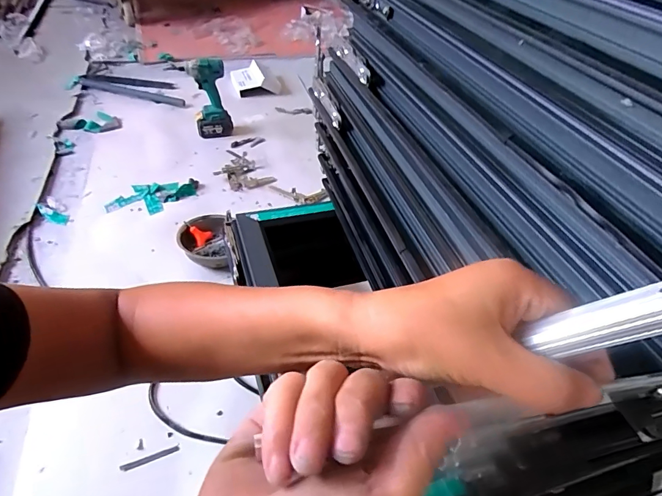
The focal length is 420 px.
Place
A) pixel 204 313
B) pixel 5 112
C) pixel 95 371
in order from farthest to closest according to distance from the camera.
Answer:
pixel 5 112, pixel 95 371, pixel 204 313

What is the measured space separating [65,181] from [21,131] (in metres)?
0.384

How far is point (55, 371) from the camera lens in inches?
11.83

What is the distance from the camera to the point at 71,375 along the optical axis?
309 millimetres

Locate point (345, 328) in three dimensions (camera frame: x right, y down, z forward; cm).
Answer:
(0.7, 4.2, 22.1)

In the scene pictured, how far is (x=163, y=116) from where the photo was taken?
1.632m

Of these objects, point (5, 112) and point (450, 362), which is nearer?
point (450, 362)

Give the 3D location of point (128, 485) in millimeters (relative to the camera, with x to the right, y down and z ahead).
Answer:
(-337, 393, 691)

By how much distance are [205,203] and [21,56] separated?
1579 mm

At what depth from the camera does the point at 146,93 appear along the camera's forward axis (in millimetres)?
1749

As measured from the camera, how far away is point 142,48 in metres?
2.063

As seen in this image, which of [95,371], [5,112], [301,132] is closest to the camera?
[95,371]

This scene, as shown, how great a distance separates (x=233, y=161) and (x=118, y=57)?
1103mm

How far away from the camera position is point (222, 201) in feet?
4.175

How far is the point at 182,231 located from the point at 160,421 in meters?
0.505

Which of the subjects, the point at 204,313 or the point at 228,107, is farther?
the point at 228,107

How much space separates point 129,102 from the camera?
169.6 centimetres

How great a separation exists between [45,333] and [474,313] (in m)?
0.285

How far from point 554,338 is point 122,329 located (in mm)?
299

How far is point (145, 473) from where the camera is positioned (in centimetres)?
70.6

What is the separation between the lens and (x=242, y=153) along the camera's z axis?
4.747 ft

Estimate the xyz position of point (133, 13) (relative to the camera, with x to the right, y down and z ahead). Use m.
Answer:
(-1.138, -1.350, 2.402)

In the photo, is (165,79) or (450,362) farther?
(165,79)
